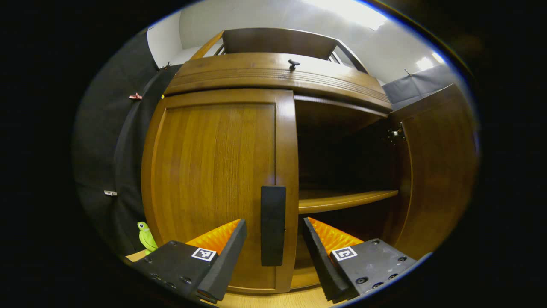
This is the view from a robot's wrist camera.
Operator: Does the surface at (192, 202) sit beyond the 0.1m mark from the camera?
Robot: yes
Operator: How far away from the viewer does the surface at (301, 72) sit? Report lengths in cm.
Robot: I'd say 23.3cm.
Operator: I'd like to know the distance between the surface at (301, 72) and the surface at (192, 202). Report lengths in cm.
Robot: Around 33.6cm, point to point.
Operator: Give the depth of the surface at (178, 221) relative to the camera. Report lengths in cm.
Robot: The depth is 15.8cm.
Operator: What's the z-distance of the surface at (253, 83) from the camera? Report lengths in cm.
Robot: 21.3cm from the camera.
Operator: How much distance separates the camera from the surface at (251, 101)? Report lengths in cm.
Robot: 20.6cm.
